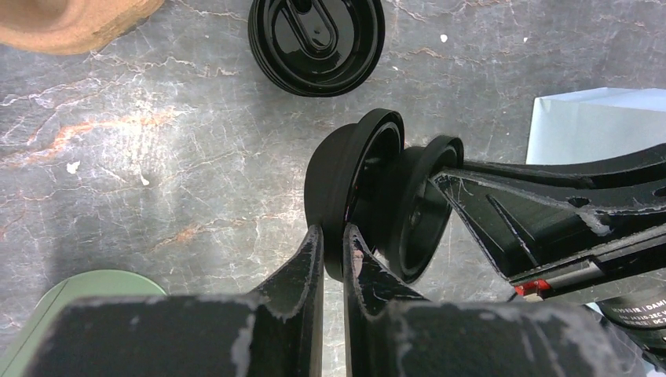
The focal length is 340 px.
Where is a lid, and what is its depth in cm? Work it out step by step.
Pixel: (315, 37)
Opposite edges: (251, 48), (382, 48)
Apparent size = 382 - 251 = 131 px
Actual size ~ 9.1 cm
Distance from the camera = focal length * actual size / apparent size = 340 * 9.1 / 131 = 23.6 cm
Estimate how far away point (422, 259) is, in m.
0.224
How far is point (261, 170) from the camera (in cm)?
29.9
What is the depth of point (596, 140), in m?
0.322
